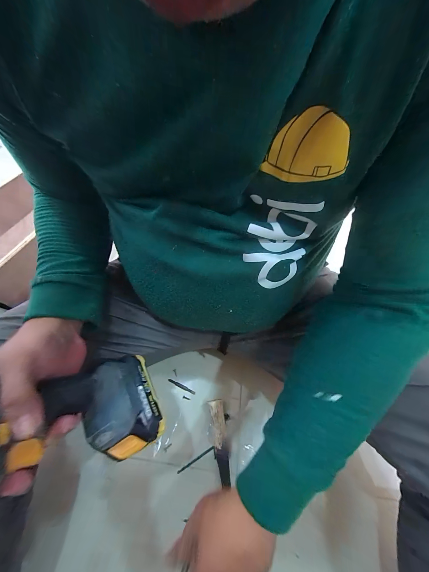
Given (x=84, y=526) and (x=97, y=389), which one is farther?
(x=84, y=526)

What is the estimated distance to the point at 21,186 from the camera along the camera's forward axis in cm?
66.9

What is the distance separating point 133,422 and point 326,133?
33.0 centimetres

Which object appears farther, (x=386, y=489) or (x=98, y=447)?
(x=386, y=489)

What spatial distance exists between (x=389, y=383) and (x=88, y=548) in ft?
1.603

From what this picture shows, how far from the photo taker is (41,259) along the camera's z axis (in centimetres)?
27.4

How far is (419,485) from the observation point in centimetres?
22.0

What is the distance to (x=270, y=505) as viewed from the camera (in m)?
0.195

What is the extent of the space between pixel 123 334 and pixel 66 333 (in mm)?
91

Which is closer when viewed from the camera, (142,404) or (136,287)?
(142,404)

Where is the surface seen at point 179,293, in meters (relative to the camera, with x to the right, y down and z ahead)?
(-0.052, 0.010, 0.317)

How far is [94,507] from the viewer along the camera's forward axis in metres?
0.355

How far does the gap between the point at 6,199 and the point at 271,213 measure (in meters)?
0.829

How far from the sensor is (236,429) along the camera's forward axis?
401 millimetres

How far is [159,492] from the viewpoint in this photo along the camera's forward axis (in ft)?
1.175

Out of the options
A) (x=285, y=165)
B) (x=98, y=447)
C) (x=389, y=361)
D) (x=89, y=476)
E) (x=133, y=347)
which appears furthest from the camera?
(x=89, y=476)

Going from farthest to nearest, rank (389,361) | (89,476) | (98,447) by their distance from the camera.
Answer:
(89,476) > (98,447) > (389,361)

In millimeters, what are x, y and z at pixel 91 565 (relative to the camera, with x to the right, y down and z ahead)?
(-182, 414, 318)

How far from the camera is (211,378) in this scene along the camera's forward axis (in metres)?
0.458

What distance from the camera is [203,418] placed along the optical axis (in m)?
0.417

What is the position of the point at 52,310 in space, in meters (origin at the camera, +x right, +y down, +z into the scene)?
(-0.198, 0.031, 0.262)

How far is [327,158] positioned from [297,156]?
0.069ft

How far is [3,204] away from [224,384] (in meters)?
0.816
